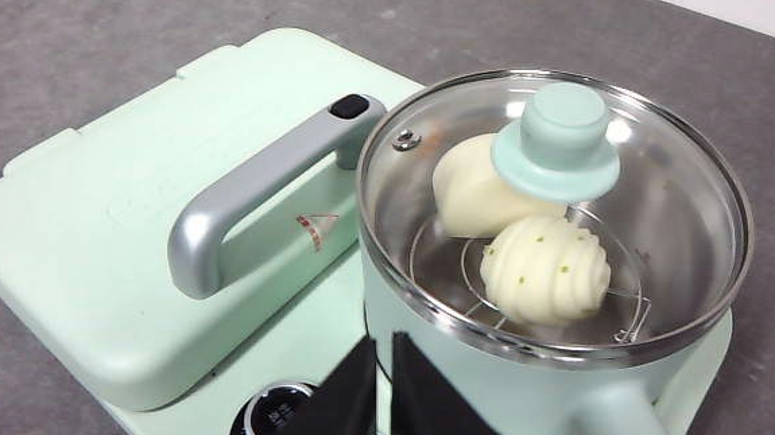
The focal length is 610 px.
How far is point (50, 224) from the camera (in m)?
0.31
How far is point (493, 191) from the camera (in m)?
0.28
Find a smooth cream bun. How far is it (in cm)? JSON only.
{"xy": [475, 190], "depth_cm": 28.4}
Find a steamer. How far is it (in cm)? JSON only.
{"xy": [480, 373], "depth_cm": 22.4}
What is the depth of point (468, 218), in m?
0.29
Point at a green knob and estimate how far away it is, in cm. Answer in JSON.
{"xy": [555, 139], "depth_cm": 22.0}
